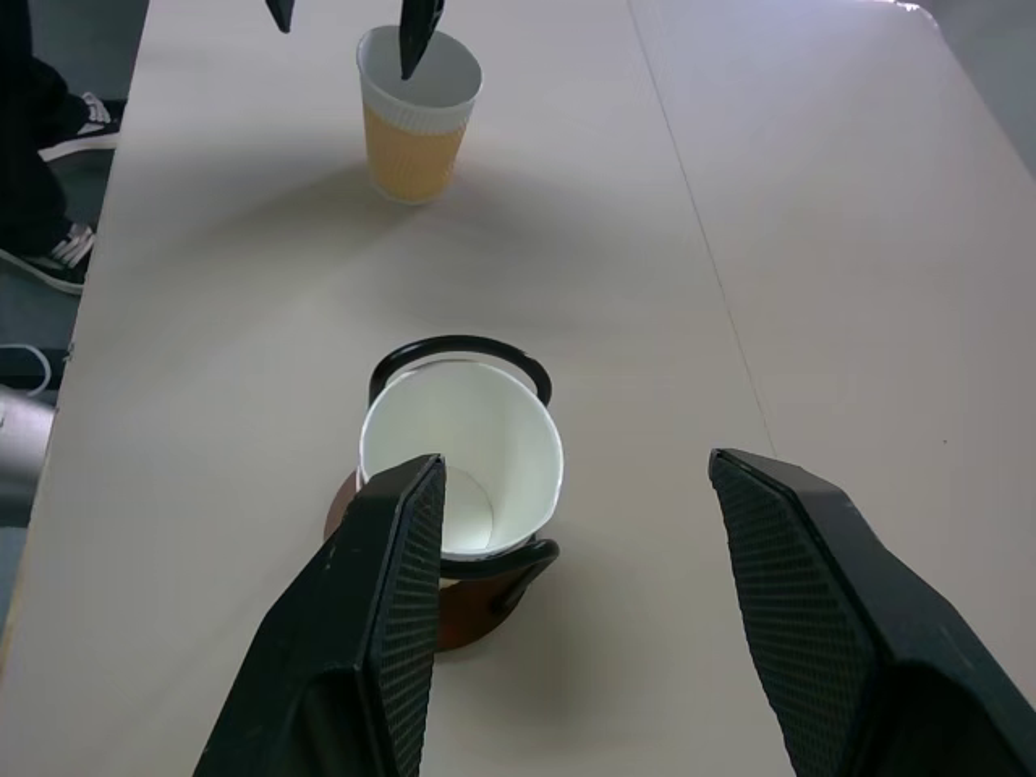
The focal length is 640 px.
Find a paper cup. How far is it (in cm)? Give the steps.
Pixel: (415, 120)
Edge pixels: (365, 118), (471, 107)
Size in pixels = sqrt((471 - 365)**2 + (118 - 107)**2) = 107 px
True size ~ 6.0 cm
Depth = focal length * true size / size in pixels = 640 * 6.0 / 107 = 35.9 cm
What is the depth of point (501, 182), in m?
0.439
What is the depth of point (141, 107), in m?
0.398
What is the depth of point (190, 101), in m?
0.408
